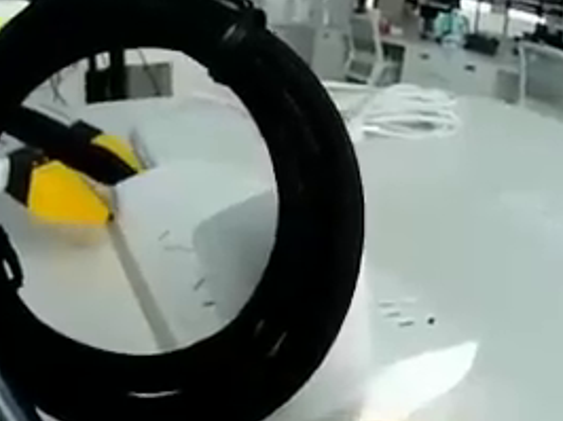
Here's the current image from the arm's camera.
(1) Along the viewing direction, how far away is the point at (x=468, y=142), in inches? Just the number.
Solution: 19.8
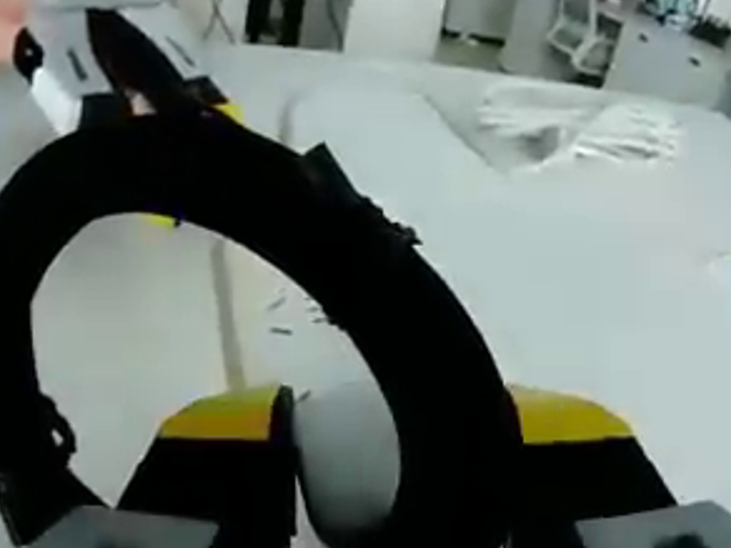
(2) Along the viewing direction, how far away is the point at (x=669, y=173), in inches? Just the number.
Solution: 18.6
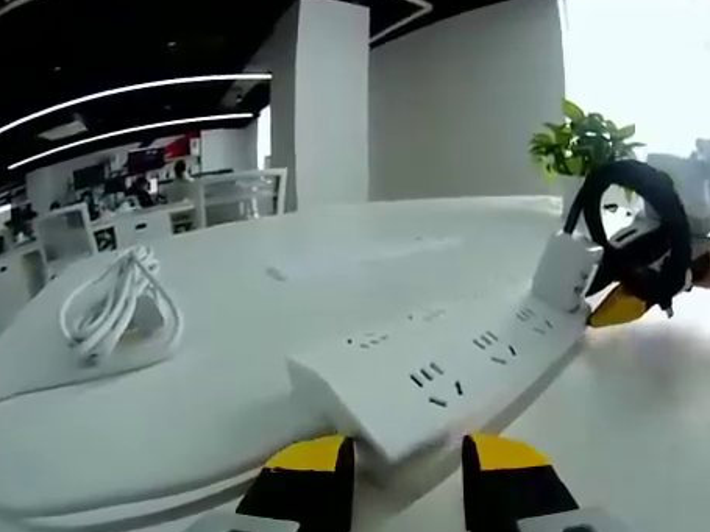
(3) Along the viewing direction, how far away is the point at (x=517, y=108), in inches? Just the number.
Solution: 82.9
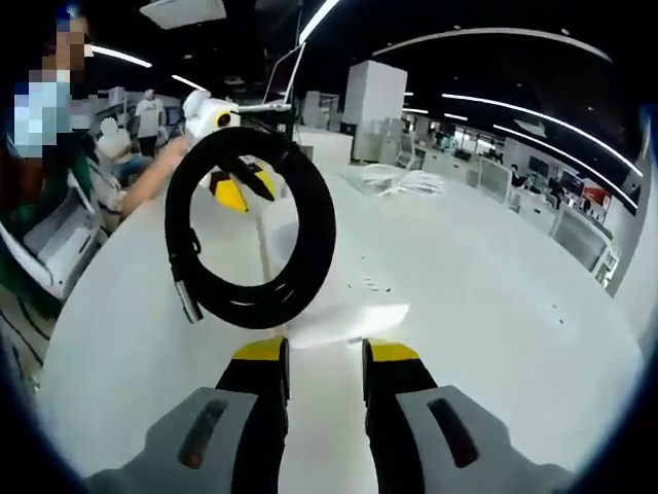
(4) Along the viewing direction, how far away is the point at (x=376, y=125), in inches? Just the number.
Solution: 155.1
